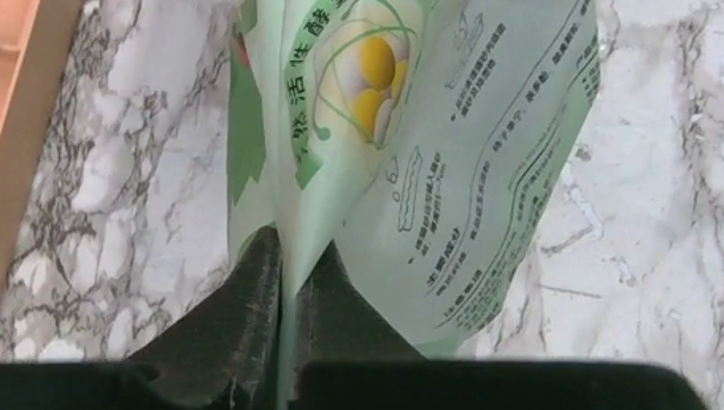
Input: which is deeper the surface at [127, 154] or the surface at [400, 201]
Output: The surface at [127, 154]
Input: Work out how far the surface at [54, 119] is from the camera's viewpoint.
Output: 12.8 inches
Input: Say the depth of the surface at [685, 156].
Output: 13.2 inches
Input: Along the viewing direction, how far away is the surface at [702, 26]?
Output: 13.3 inches
